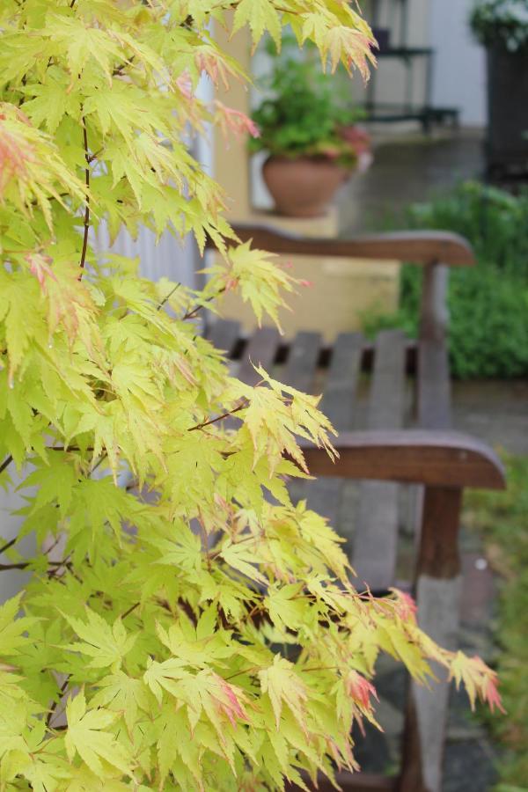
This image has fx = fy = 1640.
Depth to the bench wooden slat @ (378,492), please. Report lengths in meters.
3.30 m

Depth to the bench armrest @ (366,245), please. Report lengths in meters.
3.86 m

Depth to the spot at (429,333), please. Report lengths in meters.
3.94 m

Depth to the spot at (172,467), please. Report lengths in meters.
2.36 m

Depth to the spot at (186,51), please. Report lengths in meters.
2.44 m

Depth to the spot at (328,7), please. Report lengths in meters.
2.44 m

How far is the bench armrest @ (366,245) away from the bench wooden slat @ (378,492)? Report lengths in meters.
0.78 m

